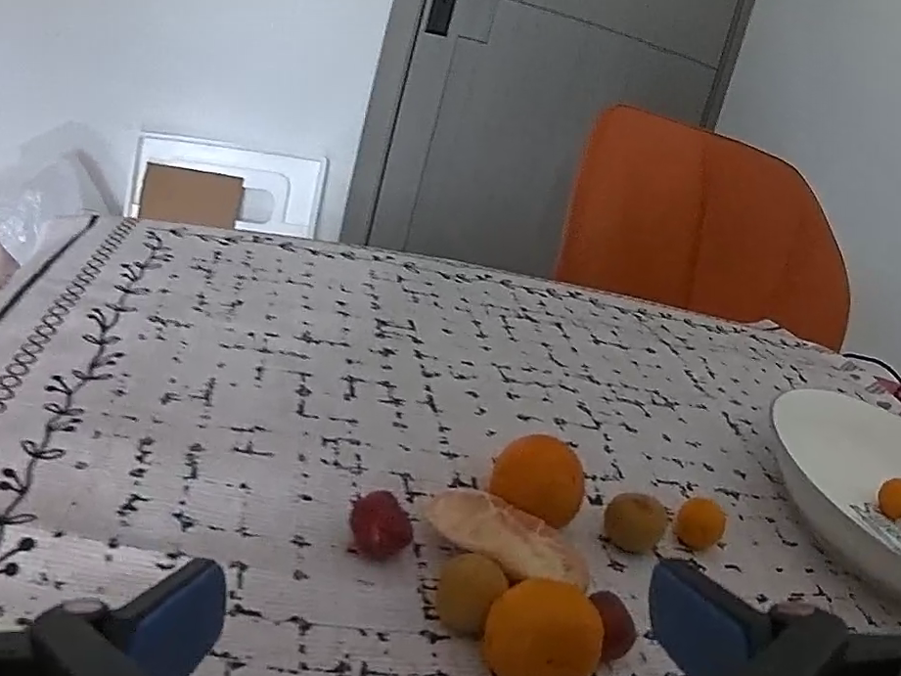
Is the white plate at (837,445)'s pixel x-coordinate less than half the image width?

No.

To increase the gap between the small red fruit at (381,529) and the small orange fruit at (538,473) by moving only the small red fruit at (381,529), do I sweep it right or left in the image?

Left.

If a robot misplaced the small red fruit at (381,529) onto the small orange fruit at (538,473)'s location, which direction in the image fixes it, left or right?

Left.

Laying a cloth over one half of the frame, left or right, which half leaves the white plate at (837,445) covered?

Right.

